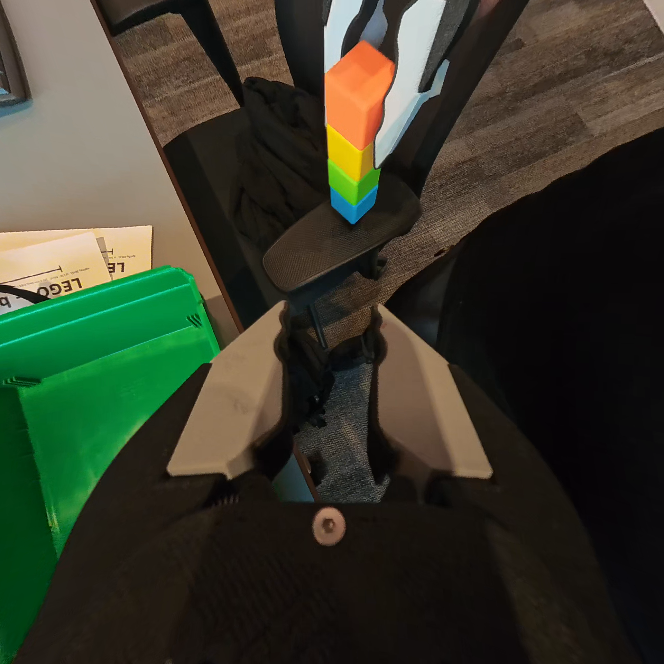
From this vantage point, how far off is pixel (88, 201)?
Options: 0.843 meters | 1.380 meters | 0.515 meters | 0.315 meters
0.315 meters
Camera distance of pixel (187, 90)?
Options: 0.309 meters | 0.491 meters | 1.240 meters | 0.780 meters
1.240 meters
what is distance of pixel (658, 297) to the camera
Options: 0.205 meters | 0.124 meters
0.124 meters
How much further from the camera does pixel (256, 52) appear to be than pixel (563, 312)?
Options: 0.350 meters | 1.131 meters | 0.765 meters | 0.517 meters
1.131 meters
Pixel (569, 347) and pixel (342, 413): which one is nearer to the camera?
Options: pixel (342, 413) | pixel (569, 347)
pixel (569, 347)
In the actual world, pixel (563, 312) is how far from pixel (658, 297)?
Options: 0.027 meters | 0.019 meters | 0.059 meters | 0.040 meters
0.040 meters
